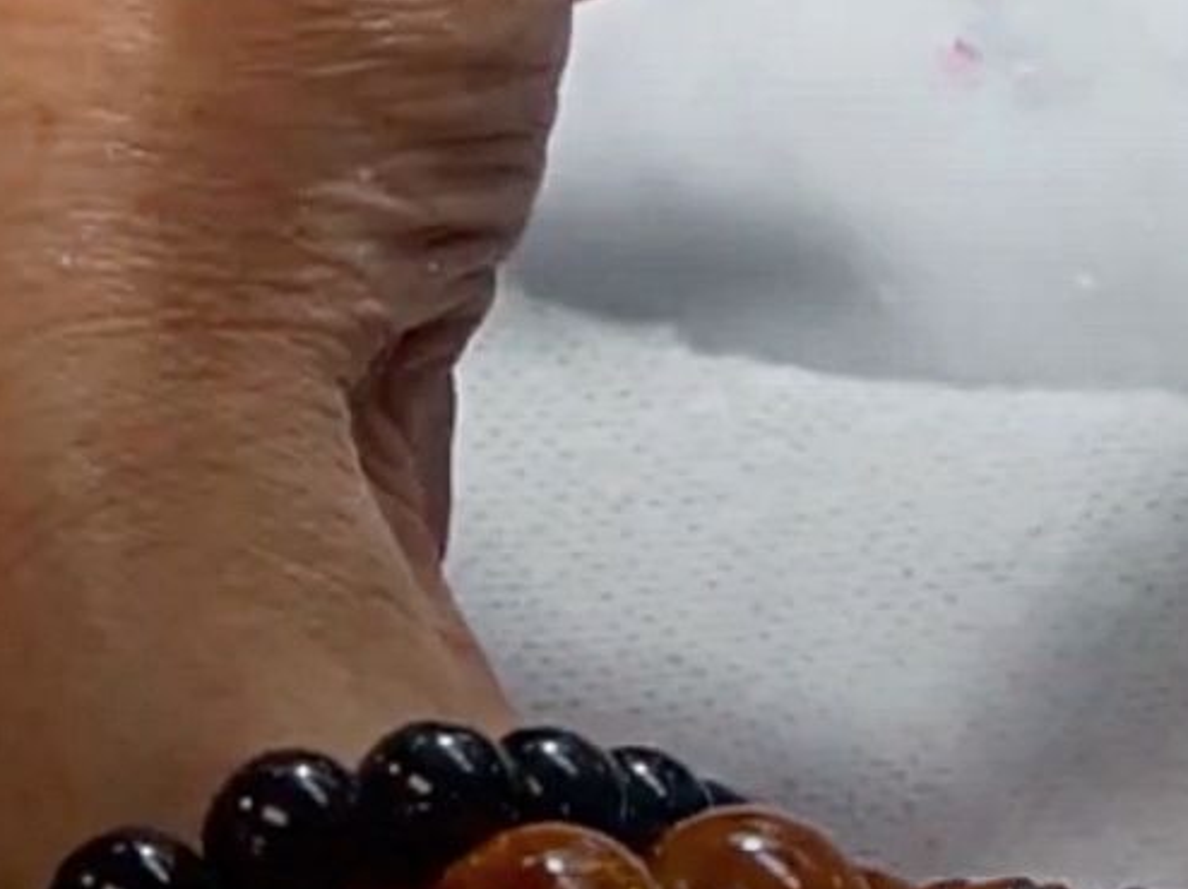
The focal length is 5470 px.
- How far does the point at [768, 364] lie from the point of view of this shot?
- around 0.450 meters
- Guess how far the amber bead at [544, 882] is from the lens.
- around 0.337 meters
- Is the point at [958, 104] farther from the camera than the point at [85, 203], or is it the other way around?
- the point at [958, 104]
